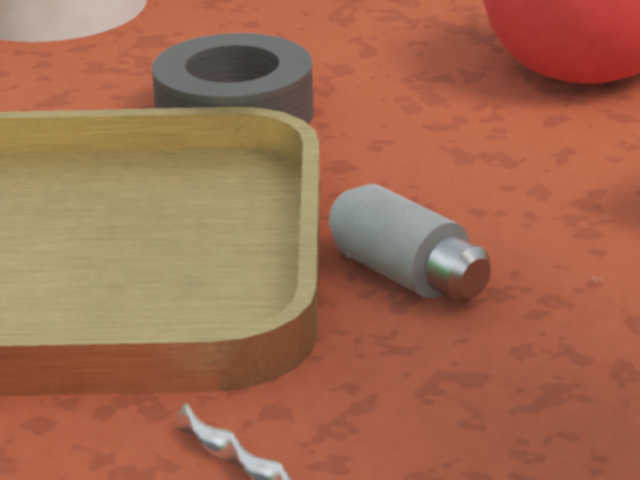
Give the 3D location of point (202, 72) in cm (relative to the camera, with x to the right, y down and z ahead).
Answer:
(-4.1, -5.8, 70.1)

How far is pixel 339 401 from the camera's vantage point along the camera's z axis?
53.5cm

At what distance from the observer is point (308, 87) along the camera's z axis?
26.84 inches

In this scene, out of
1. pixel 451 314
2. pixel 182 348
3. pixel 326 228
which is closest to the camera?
pixel 182 348

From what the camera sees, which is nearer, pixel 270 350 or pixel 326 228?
pixel 270 350

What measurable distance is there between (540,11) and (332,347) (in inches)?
6.79

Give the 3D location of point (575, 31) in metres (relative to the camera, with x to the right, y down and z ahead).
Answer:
(0.085, -0.069, 0.674)

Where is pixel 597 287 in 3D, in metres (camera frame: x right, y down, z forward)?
(0.080, 0.014, 0.584)

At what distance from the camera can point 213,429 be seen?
51.5cm

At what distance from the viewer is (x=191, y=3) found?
2.586 feet

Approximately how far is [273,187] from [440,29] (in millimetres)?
146

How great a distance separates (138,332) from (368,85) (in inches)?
7.25

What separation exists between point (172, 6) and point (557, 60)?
17.3 cm

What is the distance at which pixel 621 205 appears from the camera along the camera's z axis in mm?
629

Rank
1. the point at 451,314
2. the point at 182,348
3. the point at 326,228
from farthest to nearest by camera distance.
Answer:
the point at 326,228
the point at 451,314
the point at 182,348

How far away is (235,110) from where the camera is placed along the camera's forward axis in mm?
661

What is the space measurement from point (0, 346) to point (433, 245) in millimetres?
125

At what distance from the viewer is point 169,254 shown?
60.2 centimetres

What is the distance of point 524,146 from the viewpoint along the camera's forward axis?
2.190 feet

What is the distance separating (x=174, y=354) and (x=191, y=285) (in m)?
0.053

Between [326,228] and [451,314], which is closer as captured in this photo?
[451,314]

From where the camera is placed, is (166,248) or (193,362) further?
(166,248)

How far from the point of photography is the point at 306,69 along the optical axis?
68.1cm
